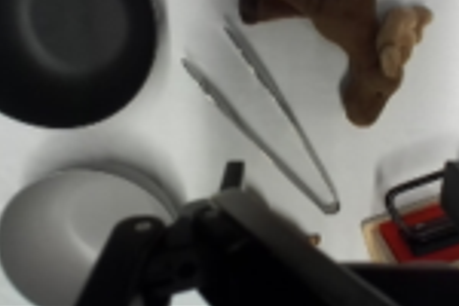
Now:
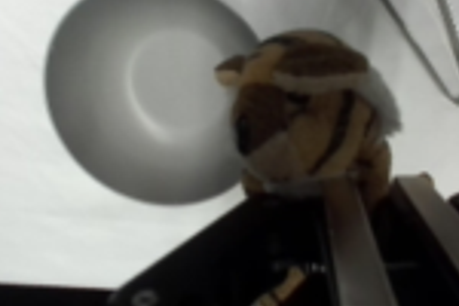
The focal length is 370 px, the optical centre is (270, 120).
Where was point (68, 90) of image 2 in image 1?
[17, 247]
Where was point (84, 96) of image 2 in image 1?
[31, 246]
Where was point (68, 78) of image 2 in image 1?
[16, 238]
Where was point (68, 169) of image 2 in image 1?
hidden
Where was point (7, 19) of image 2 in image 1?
out of view
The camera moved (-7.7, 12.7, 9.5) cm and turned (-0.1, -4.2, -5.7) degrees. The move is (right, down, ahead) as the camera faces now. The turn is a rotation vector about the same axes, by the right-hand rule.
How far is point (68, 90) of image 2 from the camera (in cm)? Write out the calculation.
In image 1: (17, 247)
Lens distortion: small
Corrected for the turn = (17, 247) rotated by (0.1, 4.2, 5.7) degrees = (44, 217)
Parallax in y = 217 − 90 = 127 px
Pixels from centre = 217 − 120 = 97 px
Depth = (focal length × move down − pixels from centre × move ahead) ÷ parallax = (370 × 12.7 − 97 × 9.5) ÷ 127 = (4699 − 921.5) ÷ 127 = 3777.5 ÷ 127 = 29.7 cm
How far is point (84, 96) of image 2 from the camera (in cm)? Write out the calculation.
In image 1: (31, 246)
Lens distortion: small
Corrected for the turn = (31, 246) rotated by (0.1, 4.2, 5.7) degrees = (57, 218)
Parallax in y = 218 − 96 = 122 px
Pixels from centre = 218 − 120 = 98 px
Depth = (focal length × move down − pixels from centre × move ahead) ÷ parallax = (370 × 12.7 − 98 × 9.5) ÷ 122 = (4699 − 931) ÷ 122 = 3768 ÷ 122 = 30.9 cm
